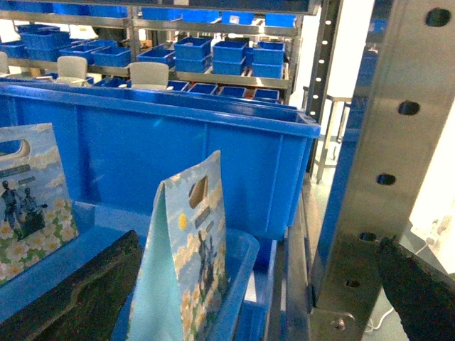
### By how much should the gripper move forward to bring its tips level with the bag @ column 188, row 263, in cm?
approx. 7.1 centimeters

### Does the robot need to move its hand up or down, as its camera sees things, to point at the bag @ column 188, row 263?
down

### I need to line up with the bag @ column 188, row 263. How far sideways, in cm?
4.2 centimeters to the left

